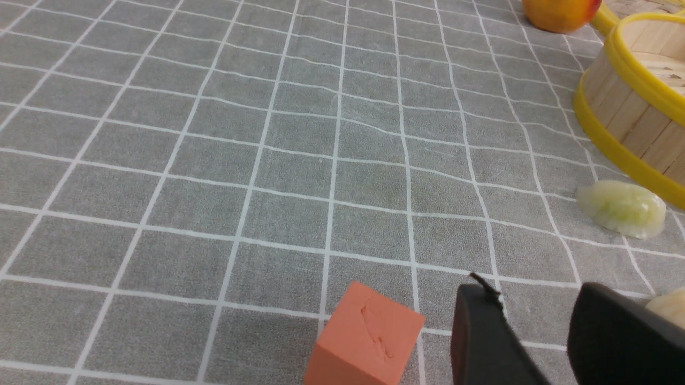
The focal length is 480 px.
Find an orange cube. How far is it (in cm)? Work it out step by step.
Location: (366, 336)
Opposite edges: (323, 329), (407, 365)
Span in pixels = √((407 − 323)² + (365 − 329)²) = 91 px
Physical span ≈ 3.4 cm
Distance from the camera = focal length × physical span ÷ span in pixels = 480 × 3.4 ÷ 91 = 17.9 cm
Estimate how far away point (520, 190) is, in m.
0.32
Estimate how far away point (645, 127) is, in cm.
34.8
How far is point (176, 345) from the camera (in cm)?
20.0
